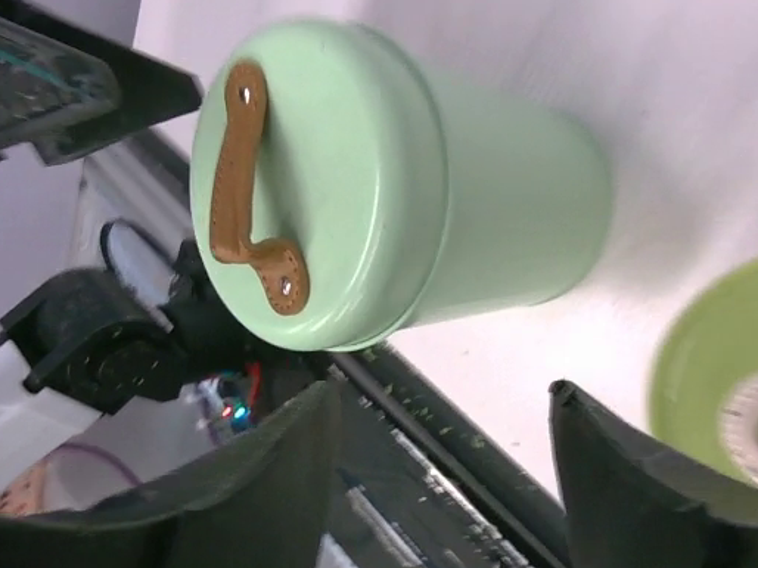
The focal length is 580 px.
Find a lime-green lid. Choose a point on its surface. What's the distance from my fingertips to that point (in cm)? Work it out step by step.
Where the fingertips would meet: at (444, 388), depth: about 14.9 cm
Lime-green lid: at (351, 185), depth: about 16.0 cm
Forward = object depth - fingertip depth = 16.0 - 14.9 = 1.1 cm
Right of the fingertips: about -2.6 cm
Down from the fingertips: about -5.5 cm
Straight-line distance = sqrt(forward^2 + right^2 + down^2) = sqrt(1.1^2 + (-2.6)^2 + (-5.5)^2) = 6.2 cm
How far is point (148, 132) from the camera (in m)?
0.53
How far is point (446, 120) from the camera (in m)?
0.16
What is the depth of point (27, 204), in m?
0.59
